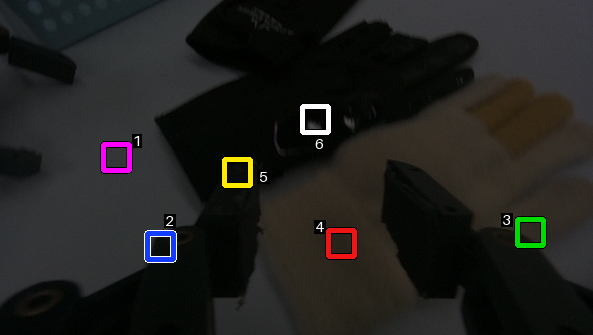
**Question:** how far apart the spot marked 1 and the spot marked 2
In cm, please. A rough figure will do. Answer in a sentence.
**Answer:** I'd say 17 cm.

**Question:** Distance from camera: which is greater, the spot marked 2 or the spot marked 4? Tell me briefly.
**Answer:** The spot marked 4.

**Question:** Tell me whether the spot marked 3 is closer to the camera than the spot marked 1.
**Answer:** yes

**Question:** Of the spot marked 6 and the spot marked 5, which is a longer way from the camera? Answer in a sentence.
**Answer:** My answer is the spot marked 6.

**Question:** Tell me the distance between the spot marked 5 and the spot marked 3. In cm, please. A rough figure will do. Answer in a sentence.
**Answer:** That's roughly 14 cm.

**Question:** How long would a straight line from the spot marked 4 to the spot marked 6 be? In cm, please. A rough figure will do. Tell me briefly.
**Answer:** Just about 8 cm.

